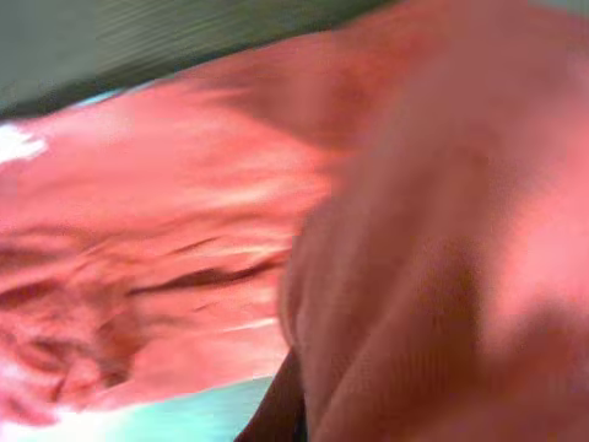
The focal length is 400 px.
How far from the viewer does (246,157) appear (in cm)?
26.6

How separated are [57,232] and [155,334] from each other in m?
0.112

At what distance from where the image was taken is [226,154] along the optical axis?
26.9cm

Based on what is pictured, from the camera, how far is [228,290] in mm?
308

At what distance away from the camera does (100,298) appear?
34.4 centimetres

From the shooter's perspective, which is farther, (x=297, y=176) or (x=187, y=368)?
(x=187, y=368)

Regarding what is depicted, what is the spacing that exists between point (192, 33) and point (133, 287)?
199mm

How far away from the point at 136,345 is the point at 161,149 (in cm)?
17.7

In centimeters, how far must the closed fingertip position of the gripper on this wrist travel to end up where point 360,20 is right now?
19.6

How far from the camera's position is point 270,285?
0.297 m

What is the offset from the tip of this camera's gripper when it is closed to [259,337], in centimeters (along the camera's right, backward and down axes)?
(-3.5, -22.2, 5.7)

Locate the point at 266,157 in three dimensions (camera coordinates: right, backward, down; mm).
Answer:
(-17, -262, -41)

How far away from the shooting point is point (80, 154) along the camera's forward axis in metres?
0.297

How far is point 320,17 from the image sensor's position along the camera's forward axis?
8.84 inches

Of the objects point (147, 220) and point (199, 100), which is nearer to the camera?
point (199, 100)

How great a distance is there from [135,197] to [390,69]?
199 mm

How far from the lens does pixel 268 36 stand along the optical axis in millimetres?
236

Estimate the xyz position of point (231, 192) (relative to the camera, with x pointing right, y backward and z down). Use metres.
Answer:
(-0.043, -0.278, -0.020)

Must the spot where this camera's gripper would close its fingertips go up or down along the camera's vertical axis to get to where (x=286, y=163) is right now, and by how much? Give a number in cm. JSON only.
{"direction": "up", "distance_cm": 7.2}

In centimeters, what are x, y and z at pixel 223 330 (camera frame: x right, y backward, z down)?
(-5.6, -32.4, 8.8)

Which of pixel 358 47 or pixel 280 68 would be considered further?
pixel 280 68

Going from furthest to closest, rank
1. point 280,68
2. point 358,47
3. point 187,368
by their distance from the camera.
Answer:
1. point 187,368
2. point 280,68
3. point 358,47

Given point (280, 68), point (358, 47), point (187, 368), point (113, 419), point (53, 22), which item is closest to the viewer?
point (358, 47)

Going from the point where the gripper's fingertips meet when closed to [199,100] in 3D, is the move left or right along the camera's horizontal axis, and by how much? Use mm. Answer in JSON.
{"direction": "left", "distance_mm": 68}

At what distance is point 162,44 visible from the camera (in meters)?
0.253

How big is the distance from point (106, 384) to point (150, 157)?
0.229m

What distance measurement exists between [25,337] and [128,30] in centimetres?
29.4
